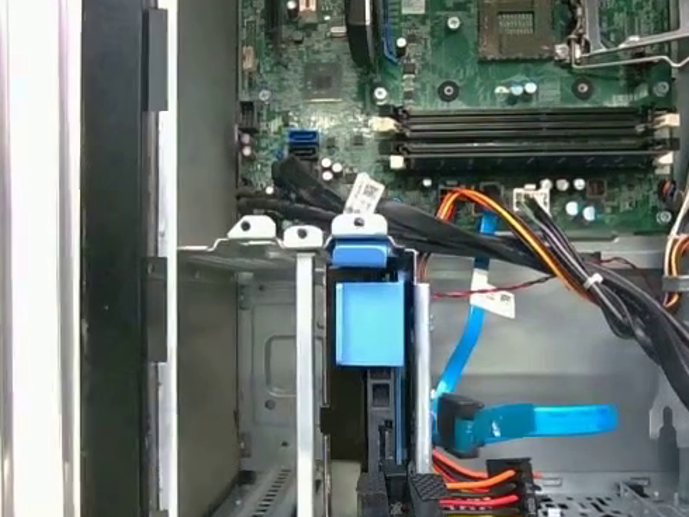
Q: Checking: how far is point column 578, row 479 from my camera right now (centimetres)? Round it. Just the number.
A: 32
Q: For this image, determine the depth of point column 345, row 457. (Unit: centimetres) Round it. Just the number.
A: 18
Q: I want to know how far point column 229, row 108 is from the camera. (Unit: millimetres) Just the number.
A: 315
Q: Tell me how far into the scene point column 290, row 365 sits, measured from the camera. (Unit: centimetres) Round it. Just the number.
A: 33
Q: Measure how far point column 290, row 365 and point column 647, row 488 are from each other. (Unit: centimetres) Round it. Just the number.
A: 22
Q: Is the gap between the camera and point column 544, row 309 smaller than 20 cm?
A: No
